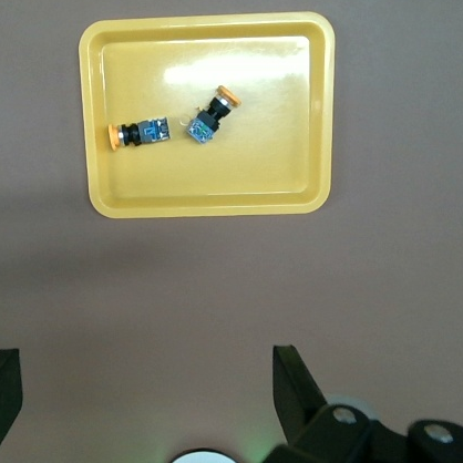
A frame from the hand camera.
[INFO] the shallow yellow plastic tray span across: 335mm
